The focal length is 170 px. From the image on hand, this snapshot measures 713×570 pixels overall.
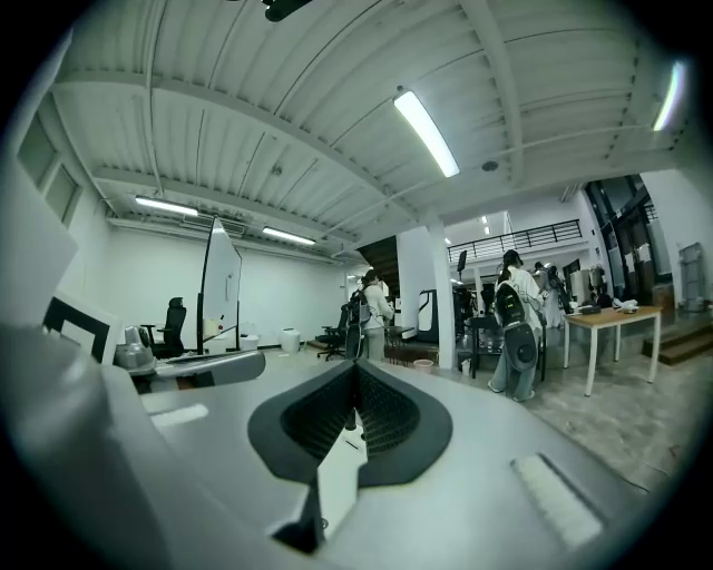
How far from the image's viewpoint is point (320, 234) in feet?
11.877

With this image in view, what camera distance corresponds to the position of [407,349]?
296.8 cm

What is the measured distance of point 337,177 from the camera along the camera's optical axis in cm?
223.1

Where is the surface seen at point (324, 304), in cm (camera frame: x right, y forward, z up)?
(-103.7, 518.6, -78.1)

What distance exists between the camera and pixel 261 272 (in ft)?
13.122

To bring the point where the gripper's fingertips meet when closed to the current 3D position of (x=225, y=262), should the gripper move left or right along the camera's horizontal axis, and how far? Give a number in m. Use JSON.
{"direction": "left", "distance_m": 1.232}

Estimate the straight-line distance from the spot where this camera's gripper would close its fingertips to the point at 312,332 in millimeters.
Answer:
5084

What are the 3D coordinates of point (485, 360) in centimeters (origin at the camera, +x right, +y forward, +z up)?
(201.0, 214.3, -127.5)

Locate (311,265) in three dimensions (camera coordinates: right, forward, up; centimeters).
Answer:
(-141.4, 501.5, 43.0)

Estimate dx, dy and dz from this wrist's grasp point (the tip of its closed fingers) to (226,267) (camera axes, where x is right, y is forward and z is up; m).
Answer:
(-1.261, 1.284, 0.168)

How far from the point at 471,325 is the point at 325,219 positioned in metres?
3.262

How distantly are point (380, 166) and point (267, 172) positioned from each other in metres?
1.560

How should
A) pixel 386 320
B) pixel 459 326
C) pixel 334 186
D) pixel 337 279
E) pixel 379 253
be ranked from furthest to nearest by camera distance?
1. pixel 337 279
2. pixel 379 253
3. pixel 459 326
4. pixel 334 186
5. pixel 386 320

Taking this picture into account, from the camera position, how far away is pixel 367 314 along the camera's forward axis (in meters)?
1.916

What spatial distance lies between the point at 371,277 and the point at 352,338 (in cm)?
80.3

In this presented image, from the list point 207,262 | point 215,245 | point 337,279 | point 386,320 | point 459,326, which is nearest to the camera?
point 207,262

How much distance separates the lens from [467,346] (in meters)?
2.366

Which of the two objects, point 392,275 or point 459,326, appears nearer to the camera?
point 459,326

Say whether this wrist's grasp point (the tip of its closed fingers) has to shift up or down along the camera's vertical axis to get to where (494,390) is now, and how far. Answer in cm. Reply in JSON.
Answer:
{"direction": "down", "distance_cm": 122.6}

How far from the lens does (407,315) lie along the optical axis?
3.294 meters

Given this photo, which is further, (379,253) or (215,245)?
(379,253)

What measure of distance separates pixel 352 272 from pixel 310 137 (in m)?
4.480

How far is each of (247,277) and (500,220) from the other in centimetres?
982.2

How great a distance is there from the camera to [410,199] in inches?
108.74

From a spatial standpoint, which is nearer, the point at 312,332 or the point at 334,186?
the point at 334,186

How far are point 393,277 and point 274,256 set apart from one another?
346.5 cm

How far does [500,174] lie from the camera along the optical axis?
6.061 feet
